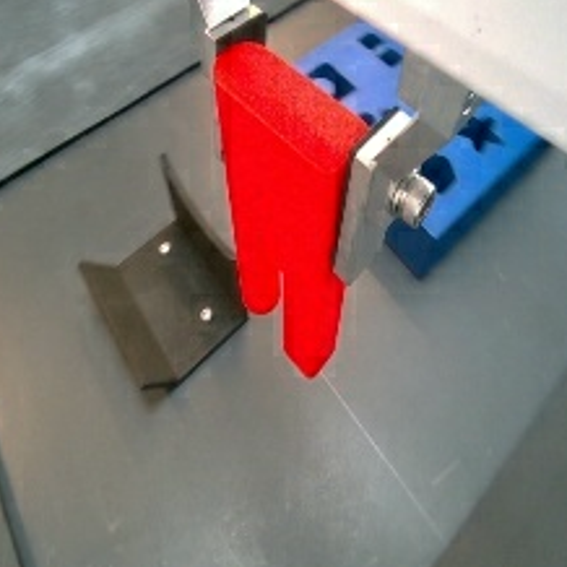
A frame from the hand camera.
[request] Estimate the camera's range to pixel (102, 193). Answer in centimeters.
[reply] 45.1 cm
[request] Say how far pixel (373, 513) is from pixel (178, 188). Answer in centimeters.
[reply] 26.3 cm
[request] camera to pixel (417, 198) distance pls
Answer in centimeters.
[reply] 10.6 cm
